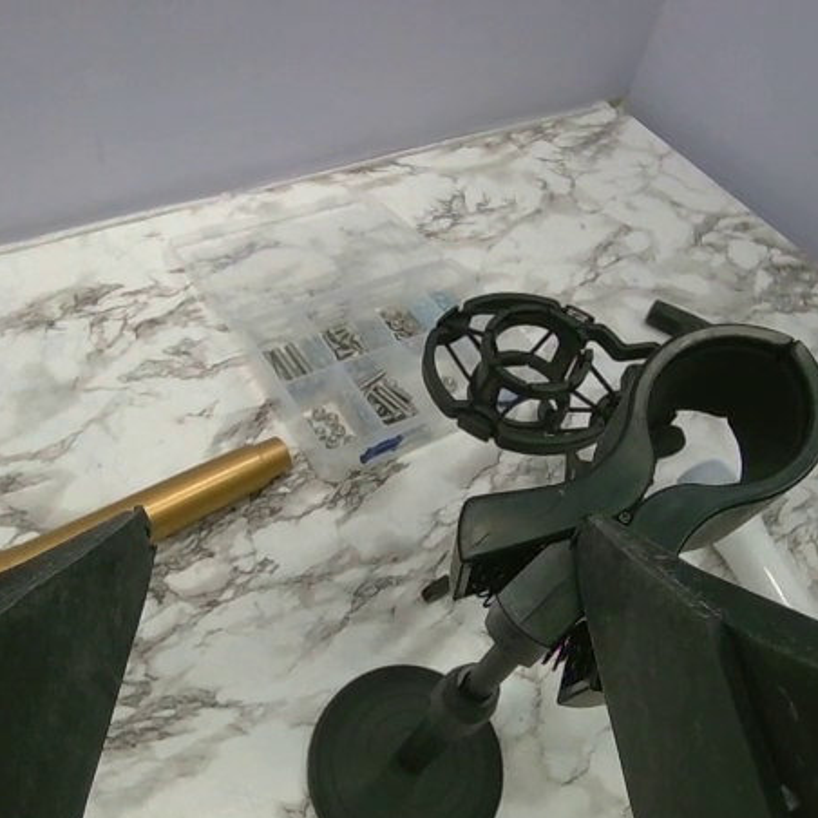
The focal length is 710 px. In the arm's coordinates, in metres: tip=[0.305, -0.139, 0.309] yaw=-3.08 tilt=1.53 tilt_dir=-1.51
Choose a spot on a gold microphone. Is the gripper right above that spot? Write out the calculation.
Gold microphone: pixel (176, 502)
Where the gripper would land: (299, 807)
Error right in the image: about -0.089 m
Error up in the image: about 0.162 m
Image right, in the arm's axes = (cos(yaw), sin(yaw)) = (cos(-3.08), sin(-3.08)) = (-0.998, -0.062)
Image up, in the arm's axes = (-sin(yaw), cos(yaw)) = (0.062, -0.998)
Move = error right * image right + error up * image up = -0.089 * (-0.998, -0.062) + 0.162 * (0.062, -0.998) = (0.099, -0.156) m
New position = tip + move = (0.305, -0.139) + (0.099, -0.156) = (0.404, -0.295) m
Distance to move = sqrt(0.099^2 + (-0.156)^2) = 0.185 m
Lined up (within 0.02 m)? 0.185 >= 0.02, so no
